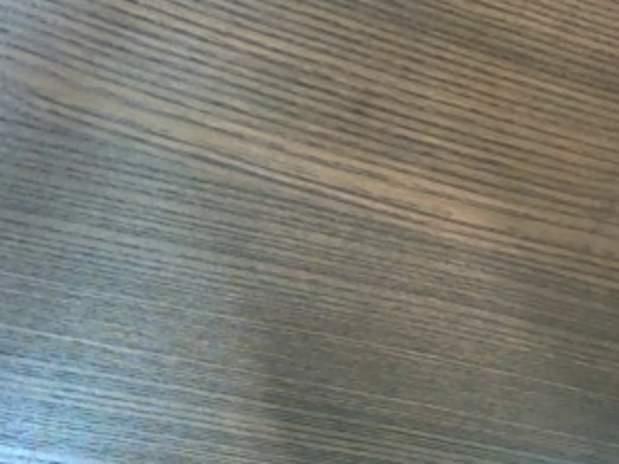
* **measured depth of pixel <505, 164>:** 18.7 cm
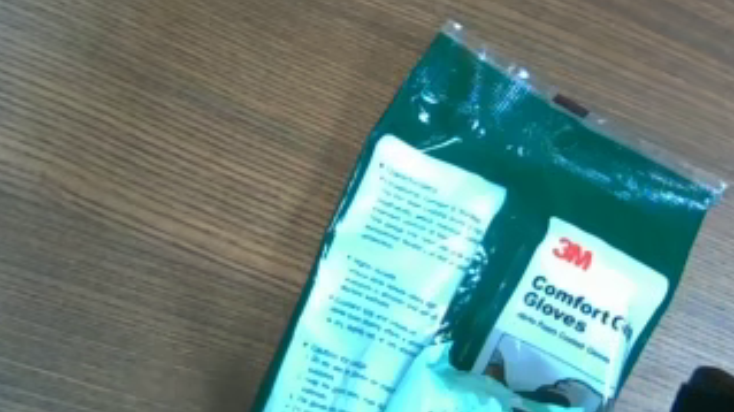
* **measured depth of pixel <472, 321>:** 28.2 cm
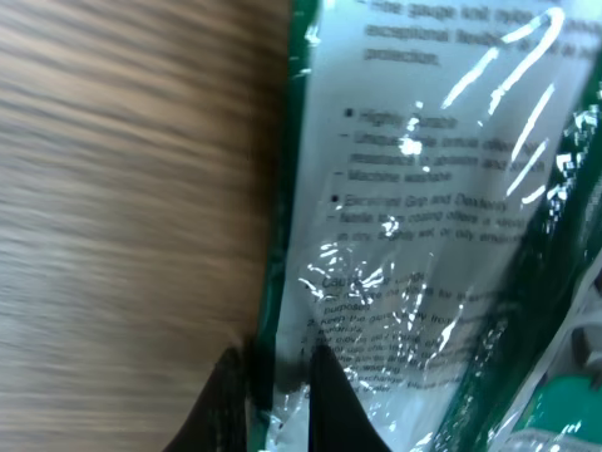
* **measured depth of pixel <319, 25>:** 6.6 cm
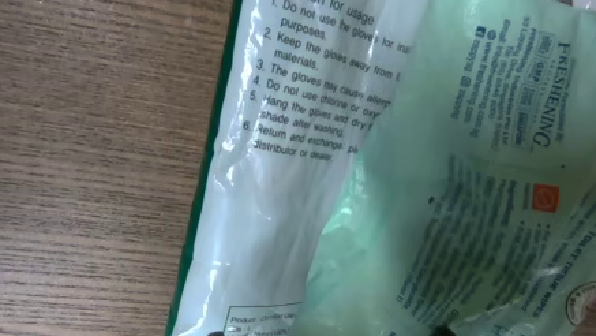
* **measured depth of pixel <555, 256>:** 9.2 cm
